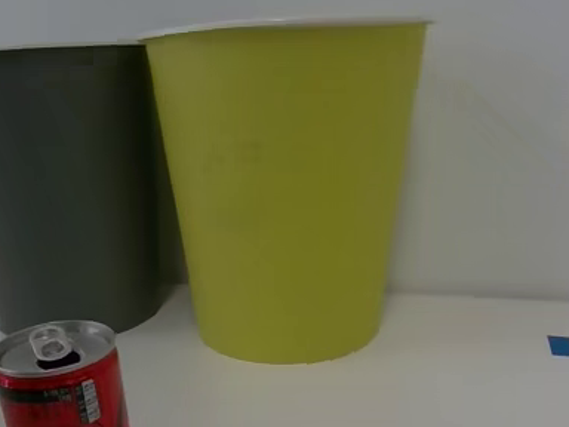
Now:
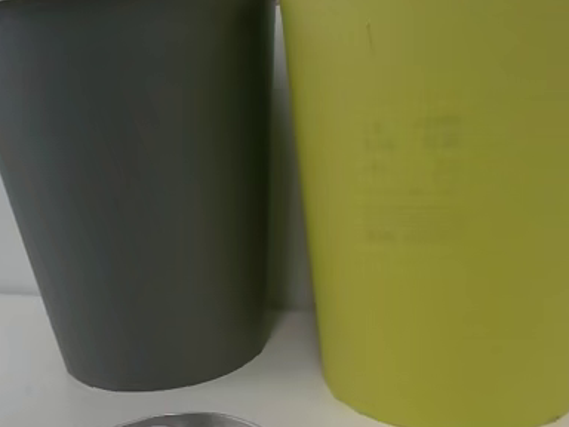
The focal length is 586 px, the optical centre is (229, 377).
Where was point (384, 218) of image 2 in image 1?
[219, 212]
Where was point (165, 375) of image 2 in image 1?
hidden
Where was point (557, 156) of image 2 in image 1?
[321, 171]
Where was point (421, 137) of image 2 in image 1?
[235, 158]
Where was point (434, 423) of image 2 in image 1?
[267, 355]
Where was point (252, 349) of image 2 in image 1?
[147, 311]
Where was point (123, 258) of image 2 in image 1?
[41, 241]
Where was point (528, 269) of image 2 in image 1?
[313, 245]
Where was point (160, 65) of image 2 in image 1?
[62, 102]
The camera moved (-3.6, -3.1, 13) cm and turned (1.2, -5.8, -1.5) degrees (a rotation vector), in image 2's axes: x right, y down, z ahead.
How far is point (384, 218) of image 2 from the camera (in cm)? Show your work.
In image 1: (219, 212)
Lens distortion: small
Corrected for the turn = (219, 212) rotated by (-1.2, 5.8, 1.5) degrees = (282, 225)
Parallax in x = 282 - 384 = -102 px
Pixels from centre = 282 - 229 = 53 px
Depth = (focal length * move right - pixels from centre * move ahead) / parallax = (586 * (-3.6) - 53 * 13) / (-102) = (-2109.6 - 689) / (-102) = -2798.6 / (-102) = 27.4 cm
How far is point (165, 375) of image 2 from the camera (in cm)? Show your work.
In image 1: hidden, so can't triangulate
Estimated depth ~ 38.5 cm
